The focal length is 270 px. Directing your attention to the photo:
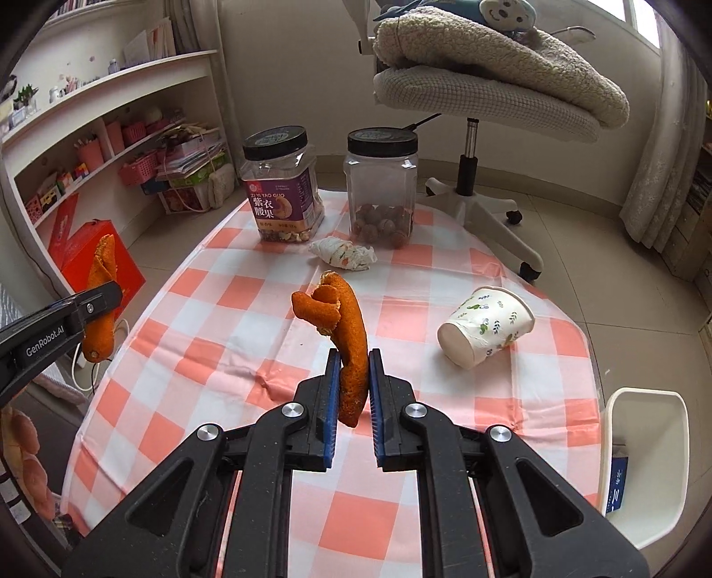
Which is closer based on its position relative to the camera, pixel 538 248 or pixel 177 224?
pixel 538 248

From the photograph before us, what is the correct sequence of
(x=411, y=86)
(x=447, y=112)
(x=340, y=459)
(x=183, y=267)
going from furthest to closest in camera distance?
1. (x=183, y=267)
2. (x=447, y=112)
3. (x=411, y=86)
4. (x=340, y=459)

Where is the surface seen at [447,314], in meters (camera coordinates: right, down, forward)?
(0.107, 0.027, 0.309)

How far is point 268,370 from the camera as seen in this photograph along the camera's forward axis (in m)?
0.270

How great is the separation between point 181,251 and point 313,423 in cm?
108.5

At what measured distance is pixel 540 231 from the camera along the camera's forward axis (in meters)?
0.853

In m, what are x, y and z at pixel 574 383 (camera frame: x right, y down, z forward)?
(0.247, 0.105, 0.224)

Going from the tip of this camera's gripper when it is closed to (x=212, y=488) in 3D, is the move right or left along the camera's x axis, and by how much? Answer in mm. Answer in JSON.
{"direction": "left", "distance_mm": 36}

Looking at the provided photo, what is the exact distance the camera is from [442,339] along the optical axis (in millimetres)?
264

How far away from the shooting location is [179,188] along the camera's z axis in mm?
1021

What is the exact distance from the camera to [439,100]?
324 millimetres

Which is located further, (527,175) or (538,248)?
(527,175)

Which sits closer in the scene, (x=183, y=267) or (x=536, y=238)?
(x=183, y=267)

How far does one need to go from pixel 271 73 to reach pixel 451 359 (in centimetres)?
130.6

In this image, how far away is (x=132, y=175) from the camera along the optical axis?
2.769ft

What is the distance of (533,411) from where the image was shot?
214mm

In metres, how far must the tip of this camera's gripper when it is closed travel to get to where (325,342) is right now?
0.169

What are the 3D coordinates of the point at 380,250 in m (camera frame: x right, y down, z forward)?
(0.034, -0.058, 0.389)

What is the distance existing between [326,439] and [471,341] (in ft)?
0.634

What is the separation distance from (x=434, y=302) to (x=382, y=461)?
0.901 ft

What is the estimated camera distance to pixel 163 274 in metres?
0.823

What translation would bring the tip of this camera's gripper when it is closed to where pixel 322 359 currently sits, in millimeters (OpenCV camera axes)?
(-36, 34, 151)

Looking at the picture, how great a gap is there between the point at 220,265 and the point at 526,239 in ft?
3.065

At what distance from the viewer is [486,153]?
1016 millimetres

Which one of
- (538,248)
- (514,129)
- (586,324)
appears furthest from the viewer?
(514,129)

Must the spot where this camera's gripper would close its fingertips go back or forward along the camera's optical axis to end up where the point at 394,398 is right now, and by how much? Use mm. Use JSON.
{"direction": "back", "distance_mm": 44}

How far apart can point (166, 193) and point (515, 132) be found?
65.26 inches
